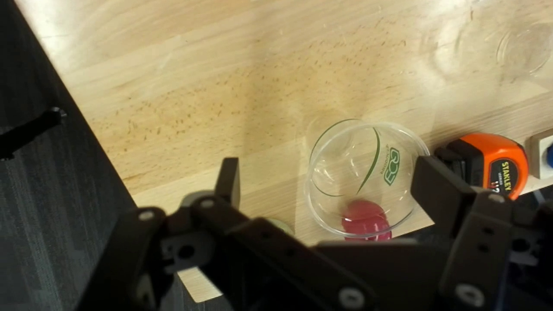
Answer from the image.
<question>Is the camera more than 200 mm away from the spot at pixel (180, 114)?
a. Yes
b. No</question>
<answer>a</answer>
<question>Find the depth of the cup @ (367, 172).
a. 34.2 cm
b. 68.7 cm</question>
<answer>a</answer>
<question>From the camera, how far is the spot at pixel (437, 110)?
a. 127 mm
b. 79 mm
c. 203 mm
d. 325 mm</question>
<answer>d</answer>
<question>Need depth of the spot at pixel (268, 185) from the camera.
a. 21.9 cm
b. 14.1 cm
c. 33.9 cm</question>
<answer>c</answer>
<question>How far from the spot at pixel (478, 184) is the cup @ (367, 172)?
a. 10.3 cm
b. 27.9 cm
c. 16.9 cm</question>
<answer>a</answer>
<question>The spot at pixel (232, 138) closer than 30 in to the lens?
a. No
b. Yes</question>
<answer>b</answer>
